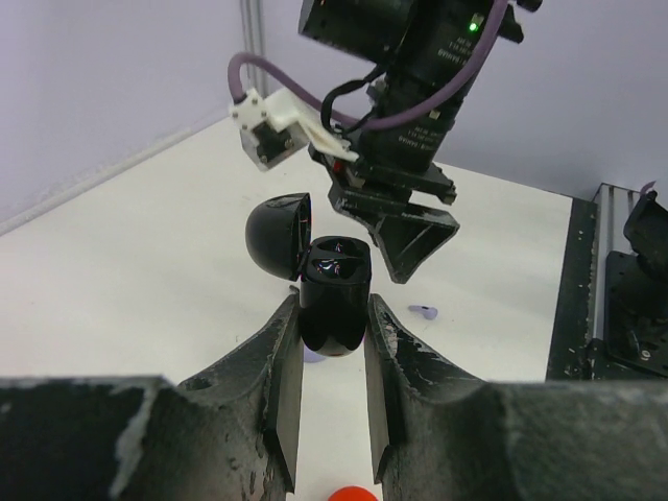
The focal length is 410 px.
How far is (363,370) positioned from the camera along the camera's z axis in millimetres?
417

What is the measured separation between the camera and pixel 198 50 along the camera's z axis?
764 mm

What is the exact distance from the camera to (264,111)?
0.789ft

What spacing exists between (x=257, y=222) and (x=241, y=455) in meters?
0.073

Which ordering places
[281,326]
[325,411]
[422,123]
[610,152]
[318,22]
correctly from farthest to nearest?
[610,152] → [325,411] → [422,123] → [318,22] → [281,326]

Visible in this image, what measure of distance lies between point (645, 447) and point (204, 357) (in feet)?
1.419

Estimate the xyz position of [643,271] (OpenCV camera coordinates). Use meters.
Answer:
(0.340, 0.025, 0.452)

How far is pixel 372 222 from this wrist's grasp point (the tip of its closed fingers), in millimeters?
146

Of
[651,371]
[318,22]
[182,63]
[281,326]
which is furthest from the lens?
[182,63]

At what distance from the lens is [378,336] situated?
103 mm

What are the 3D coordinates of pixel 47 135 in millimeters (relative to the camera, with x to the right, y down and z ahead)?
(-418, -163, 574)

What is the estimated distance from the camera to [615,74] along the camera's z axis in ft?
2.035

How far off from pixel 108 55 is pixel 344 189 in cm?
56.4

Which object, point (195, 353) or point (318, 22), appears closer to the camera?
point (318, 22)

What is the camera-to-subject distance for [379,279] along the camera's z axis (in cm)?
51.7

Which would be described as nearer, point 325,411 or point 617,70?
point 325,411

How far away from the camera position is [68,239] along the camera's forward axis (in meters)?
0.553

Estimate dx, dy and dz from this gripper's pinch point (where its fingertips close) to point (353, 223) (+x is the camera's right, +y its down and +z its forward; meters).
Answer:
(0.021, -0.057, 0.454)

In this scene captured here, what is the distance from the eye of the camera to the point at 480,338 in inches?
17.78

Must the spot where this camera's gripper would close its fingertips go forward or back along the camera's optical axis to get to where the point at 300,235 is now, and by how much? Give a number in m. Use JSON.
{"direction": "back", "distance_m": 0.024}

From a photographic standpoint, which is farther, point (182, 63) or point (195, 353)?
point (182, 63)

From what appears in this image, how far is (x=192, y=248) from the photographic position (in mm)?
548

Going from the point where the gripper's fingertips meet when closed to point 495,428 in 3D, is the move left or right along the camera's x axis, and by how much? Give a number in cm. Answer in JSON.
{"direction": "right", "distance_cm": 1.6}

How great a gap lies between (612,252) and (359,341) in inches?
22.67

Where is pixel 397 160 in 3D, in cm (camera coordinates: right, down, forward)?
(3.9, -6.1, 27.8)

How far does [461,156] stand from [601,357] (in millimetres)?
482

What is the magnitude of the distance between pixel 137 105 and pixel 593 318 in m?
0.754
